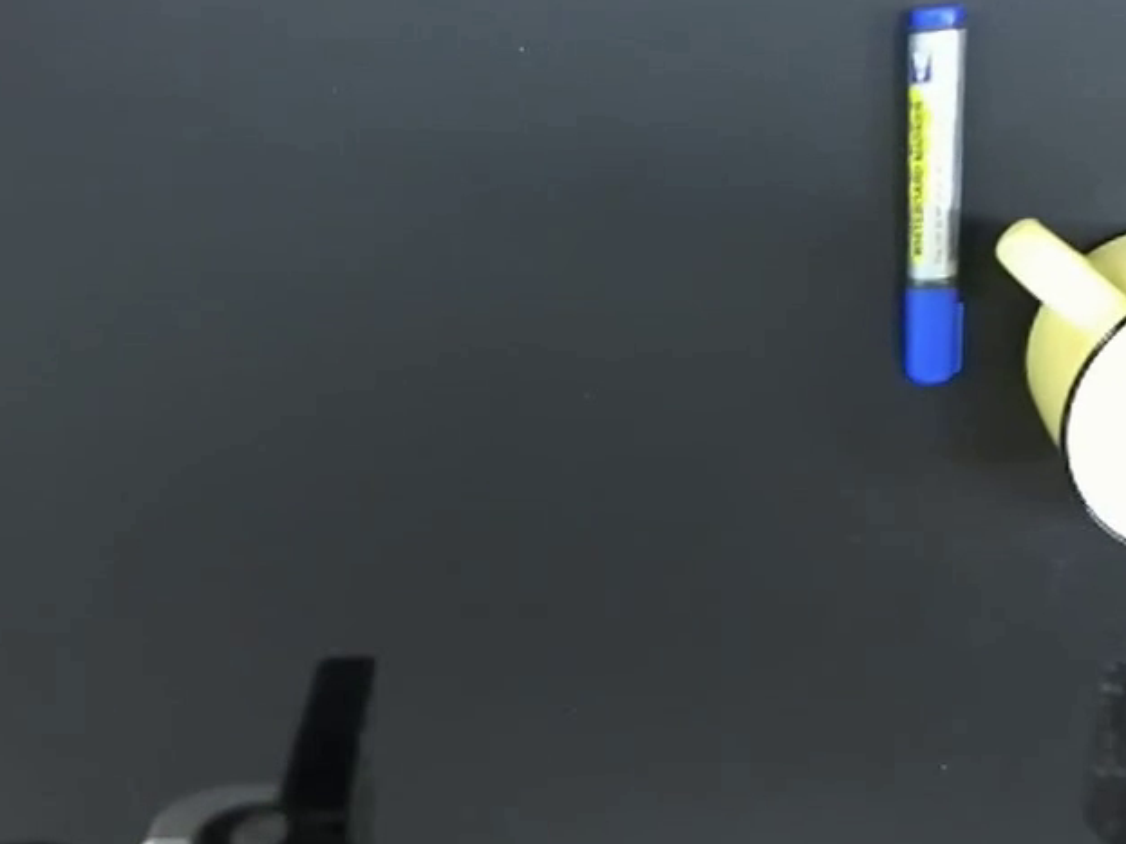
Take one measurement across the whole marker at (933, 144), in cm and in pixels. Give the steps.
Physical span ≈ 12.9 cm
Endpoints: (932, 385), (934, 6)
Apparent span = √((934 − 932)² + (385 − 6)²) = 379 px
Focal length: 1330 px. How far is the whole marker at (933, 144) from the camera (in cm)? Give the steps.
Distance from the camera = focal length × physical span / apparent span = 1330 × 12.9 / 379 = 45.3 cm
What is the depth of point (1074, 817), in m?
0.570
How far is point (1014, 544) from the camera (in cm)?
52.3
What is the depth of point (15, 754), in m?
0.652
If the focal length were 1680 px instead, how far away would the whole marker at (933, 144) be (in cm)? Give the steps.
Distance from the camera = focal length × physical span / apparent span = 1680 × 12.9 / 379 = 57.2 cm
